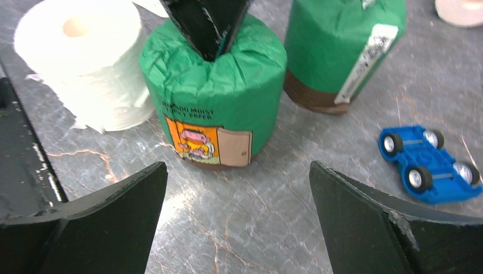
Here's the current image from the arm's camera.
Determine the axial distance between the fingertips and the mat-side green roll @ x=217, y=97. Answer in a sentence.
The forward offset of the mat-side green roll @ x=217, y=97 from the gripper's fingertips along the gripper's axis is 1.9 in.
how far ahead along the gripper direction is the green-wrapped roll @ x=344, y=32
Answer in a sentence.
Projected onto the approach axis, the distance from the fingertips to the green-wrapped roll @ x=344, y=32 comes to 5.1 in.
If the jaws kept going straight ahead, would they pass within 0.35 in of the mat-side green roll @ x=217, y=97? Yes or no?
no
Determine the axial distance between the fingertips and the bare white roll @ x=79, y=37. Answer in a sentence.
The along-axis distance from the fingertips to the bare white roll @ x=79, y=37 works out to 5.6 in.
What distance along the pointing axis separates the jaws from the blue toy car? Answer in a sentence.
Projected onto the approach axis, the distance from the fingertips to the blue toy car comes to 1.6 in.
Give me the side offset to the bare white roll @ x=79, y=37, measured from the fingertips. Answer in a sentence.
Lining my fingers up with the bare white roll @ x=79, y=37 takes a sideways move of 6.1 in to the left.
